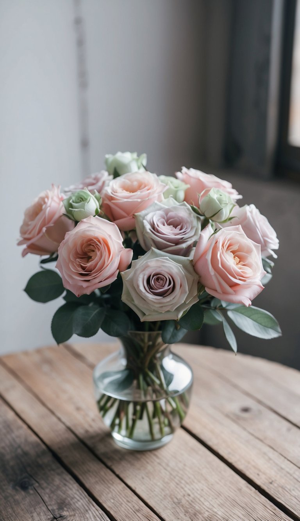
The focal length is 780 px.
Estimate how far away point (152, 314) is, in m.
0.860
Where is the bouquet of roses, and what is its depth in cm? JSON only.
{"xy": [148, 279], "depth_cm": 86.3}
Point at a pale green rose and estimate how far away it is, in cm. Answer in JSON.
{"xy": [160, 286], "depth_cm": 85.5}
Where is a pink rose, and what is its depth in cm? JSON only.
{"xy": [91, 256], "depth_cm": 87.7}
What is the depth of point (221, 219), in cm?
90.6
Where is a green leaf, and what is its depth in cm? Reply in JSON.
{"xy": [255, 322], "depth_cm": 96.4}
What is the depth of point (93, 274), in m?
0.858
